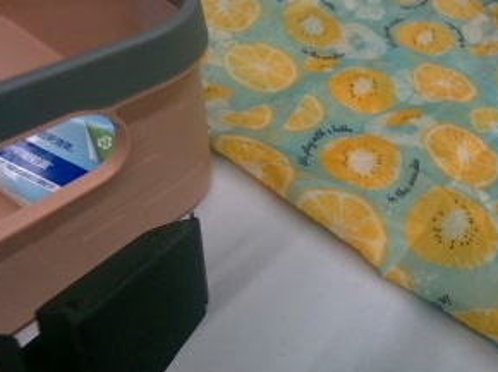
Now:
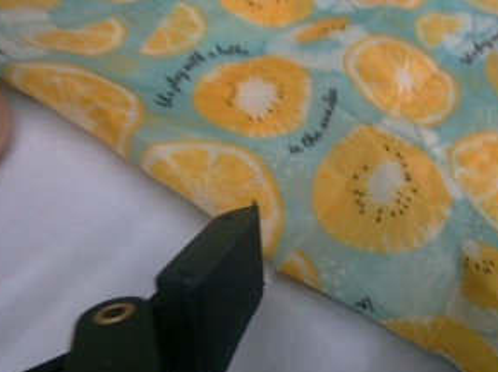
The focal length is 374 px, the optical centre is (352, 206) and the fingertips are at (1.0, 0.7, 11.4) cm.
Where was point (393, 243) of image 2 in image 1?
[463, 262]
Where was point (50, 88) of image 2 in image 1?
[240, 151]
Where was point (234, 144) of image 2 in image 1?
[353, 193]
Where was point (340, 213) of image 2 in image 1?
[425, 242]
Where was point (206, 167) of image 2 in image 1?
[339, 206]
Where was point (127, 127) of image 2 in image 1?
[289, 178]
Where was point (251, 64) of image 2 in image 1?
[356, 139]
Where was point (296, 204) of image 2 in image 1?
[395, 234]
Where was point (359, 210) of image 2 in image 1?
[438, 240]
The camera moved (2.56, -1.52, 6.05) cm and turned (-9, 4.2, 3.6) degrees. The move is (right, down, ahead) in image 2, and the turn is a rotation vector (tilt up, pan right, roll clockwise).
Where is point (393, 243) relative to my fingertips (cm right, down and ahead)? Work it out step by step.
Match in image 1: (463, 262)
Lens distortion: small
Without the rotation = (463, 262) rotated by (9, -4.2, -3.6) degrees = (434, 196)
Parallax in y = 196 − 243 = -47 px
Pixels from centre = 196 − 206 = -10 px
Depth = (focal length × move down − pixels from centre × move ahead) ÷ parallax = (374 × (-1.52) − (-10) × 6.05) ÷ (-47) = (-568.48 − (-60.5)) ÷ (-47) = -507.98 ÷ (-47) = 10.8 cm
Right of the camera = (x − centre x) × depth ÷ focal length = (393 − 352) × 10.8 ÷ 374 = 1.2 cm
Down from the camera = (y − centre y) × depth ÷ focal length = (243 − 206) × 10.8 ÷ 374 = 1.1 cm
Offset = (right, down, depth) − fingertips = (1.2, 1.1, 10.8) − (1.0, 0.7, 11.4) = (0.2, 0.4, -0.6) cm
Is that point where the fingertips would close? yes
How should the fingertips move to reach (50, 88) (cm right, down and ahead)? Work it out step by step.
Match in image 1: (240, 151)
Lens distortion: small
Without the rotation = (240, 151) rotated by (9, -4.2, -3.6) degrees = (199, 95)
Parallax in x = 199 − 50 = 149 px
Pixels from centre = 199 − 352 = -153 px
Depth = (focal length × move right − pixels from centre × move ahead) ÷ parallax = (374 × 2.56 − (-153) × 6.05) ÷ 149 = (957.44 − (-925.65)) ÷ 149 = 1883.09 ÷ 149 = 12.6 cm
Right of the camera = (x − centre x) × depth ÷ focal length = (50 − 352) × 12.6 ÷ 374 = -10.2 cm
Down from the camera = (y − centre y) × depth ÷ focal length = (88 − 206) × 12.6 ÷ 374 = -4.0 cm
Offset = (right, down, depth) − fingertips = (-10.2, -4.0, 12.6) − (1.0, 0.7, 11.4) = (-11.2, -4.7, 1.2) cm
Is that point where the fingertips would close? no
